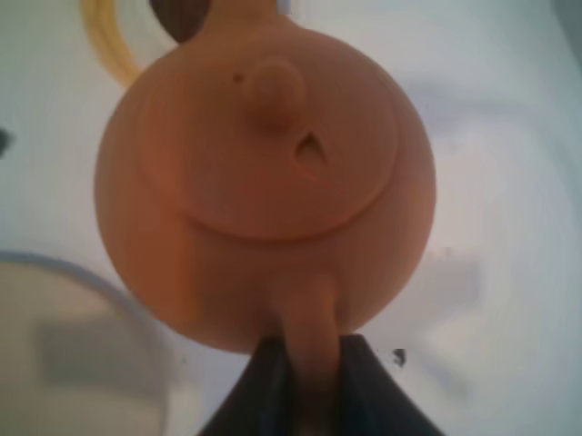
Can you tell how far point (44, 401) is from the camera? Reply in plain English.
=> Seen from the camera, point (44, 401) lies at a depth of 18.5 centimetres.
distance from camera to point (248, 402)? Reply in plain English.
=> Point (248, 402) has a depth from the camera of 8.1 centimetres.
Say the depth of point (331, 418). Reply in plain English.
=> Relative to the camera, point (331, 418) sits at a depth of 9.9 centimetres.
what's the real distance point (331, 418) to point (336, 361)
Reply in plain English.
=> As the crow flies, point (331, 418) to point (336, 361) is 1.1 centimetres.
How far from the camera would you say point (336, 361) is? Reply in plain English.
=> The distance from the camera to point (336, 361) is 9.8 centimetres.
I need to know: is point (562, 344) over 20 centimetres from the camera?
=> Yep
